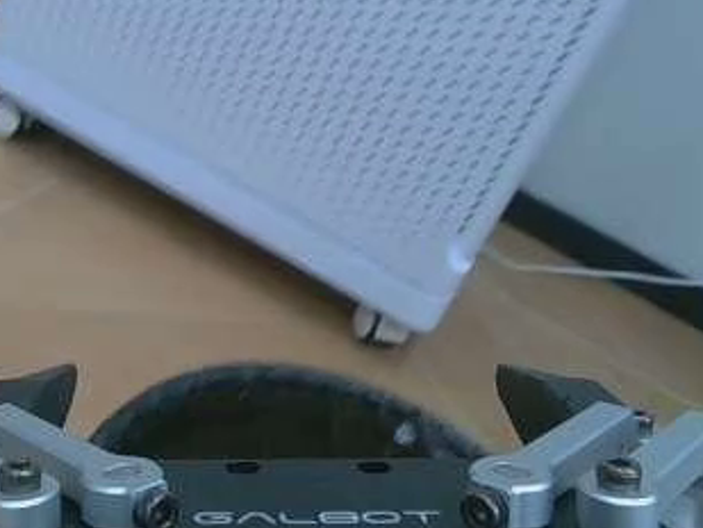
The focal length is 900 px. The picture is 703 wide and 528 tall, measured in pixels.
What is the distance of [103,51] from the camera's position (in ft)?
2.831

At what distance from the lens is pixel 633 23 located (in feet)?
3.986

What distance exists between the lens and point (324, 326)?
93.6 centimetres

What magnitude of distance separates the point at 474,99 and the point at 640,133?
57.0cm

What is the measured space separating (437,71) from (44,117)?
0.420 meters

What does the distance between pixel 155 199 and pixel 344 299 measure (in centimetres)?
23.7

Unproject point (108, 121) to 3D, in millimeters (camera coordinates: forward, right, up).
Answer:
(890, -250, 146)

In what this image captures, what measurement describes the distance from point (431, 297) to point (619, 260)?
1.846 feet

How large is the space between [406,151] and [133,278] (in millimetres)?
287

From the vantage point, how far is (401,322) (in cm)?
89.2

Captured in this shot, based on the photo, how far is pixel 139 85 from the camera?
34.10 inches

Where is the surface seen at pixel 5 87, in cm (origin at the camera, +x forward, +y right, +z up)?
(90.6, -36.8, 18.7)

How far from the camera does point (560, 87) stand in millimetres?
768

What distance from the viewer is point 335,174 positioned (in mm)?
848

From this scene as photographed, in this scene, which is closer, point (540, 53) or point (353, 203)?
point (540, 53)

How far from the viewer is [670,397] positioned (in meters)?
1.143

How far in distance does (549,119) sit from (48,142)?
549 mm

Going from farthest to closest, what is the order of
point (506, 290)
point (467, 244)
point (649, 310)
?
point (649, 310), point (506, 290), point (467, 244)

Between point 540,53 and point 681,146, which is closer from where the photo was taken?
point 540,53

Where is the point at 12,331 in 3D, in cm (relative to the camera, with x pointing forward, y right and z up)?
(72.1, -28.0, -5.6)

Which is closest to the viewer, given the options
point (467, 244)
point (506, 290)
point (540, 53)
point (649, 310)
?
point (540, 53)

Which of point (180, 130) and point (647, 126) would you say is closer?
point (180, 130)

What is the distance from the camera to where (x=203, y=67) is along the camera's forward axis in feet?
2.762
